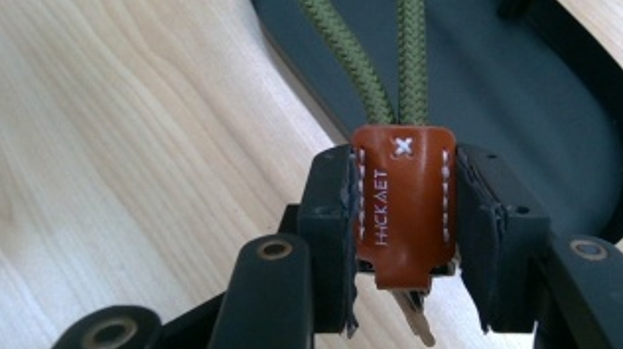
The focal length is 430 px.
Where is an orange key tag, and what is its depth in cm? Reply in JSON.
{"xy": [405, 154], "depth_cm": 9.9}
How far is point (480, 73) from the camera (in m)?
0.282
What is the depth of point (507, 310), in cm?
7.9
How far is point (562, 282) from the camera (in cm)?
6.6
